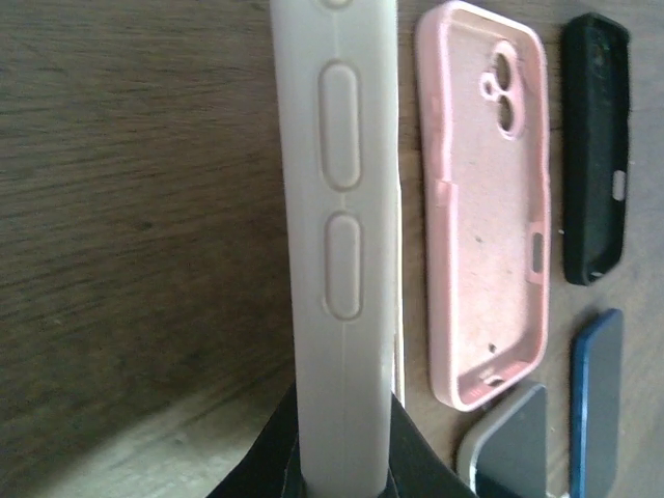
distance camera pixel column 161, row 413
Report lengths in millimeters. 92 mm or so.
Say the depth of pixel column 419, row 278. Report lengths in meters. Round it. Close to 0.15 m.
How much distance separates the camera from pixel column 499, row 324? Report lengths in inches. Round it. Approximately 7 in.
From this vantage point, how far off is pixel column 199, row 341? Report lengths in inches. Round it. Maybe 4 in.
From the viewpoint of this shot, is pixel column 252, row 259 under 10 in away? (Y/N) Y
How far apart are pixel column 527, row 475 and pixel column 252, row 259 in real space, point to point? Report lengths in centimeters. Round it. 19 cm or so.
